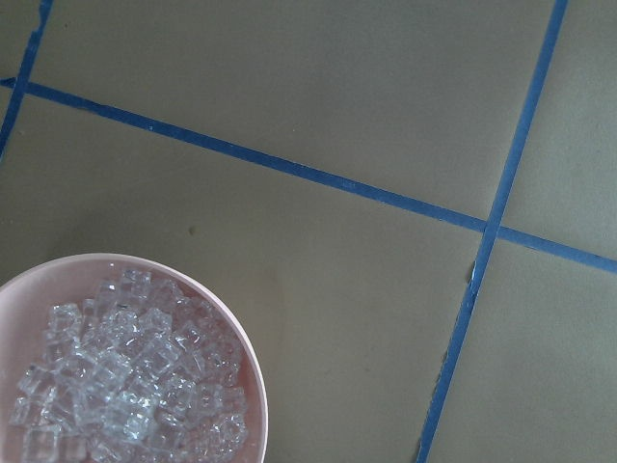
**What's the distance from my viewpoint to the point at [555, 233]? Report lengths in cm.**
about 36 cm

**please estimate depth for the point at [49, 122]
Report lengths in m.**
about 0.37 m

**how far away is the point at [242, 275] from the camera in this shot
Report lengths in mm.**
about 365 mm

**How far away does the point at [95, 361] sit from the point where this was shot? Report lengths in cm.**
about 32 cm

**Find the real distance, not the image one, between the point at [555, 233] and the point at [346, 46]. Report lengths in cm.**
about 23 cm

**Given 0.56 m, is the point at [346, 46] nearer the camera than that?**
yes

